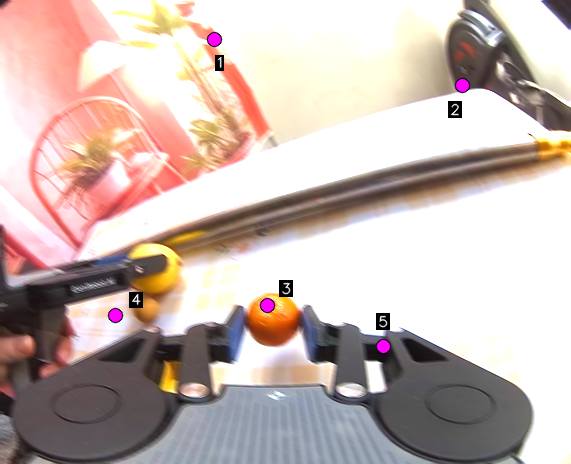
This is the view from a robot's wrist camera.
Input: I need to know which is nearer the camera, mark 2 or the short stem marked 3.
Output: the short stem marked 3
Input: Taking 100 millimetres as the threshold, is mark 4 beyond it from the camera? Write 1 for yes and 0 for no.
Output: 1
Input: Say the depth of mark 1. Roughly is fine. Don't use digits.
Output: eight hundred seven millimetres
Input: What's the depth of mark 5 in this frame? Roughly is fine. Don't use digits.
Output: eighty-four millimetres
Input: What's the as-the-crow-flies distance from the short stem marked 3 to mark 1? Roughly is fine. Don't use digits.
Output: one thousand one hundred twenty-five millimetres
